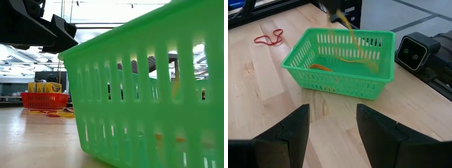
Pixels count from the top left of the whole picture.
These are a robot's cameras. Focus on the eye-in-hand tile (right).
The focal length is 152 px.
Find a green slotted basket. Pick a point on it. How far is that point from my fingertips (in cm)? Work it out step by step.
Where the fingertips would meet: at (334, 111), depth ≈ 11.0 cm
Green slotted basket: at (342, 80), depth ≈ 20.1 cm
Forward = object depth - fingertip depth = 20.1 - 11.0 = 9.1 cm
Right of the fingertips ≈ 1.9 cm
Down from the fingertips ≈ -2.6 cm
Straight-line distance = √(forward² + right² + down²) = √(9.1² + 1.9² + (-2.6)²) = 9.7 cm
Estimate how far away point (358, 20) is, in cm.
64.6
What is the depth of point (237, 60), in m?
0.351
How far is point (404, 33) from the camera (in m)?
1.737
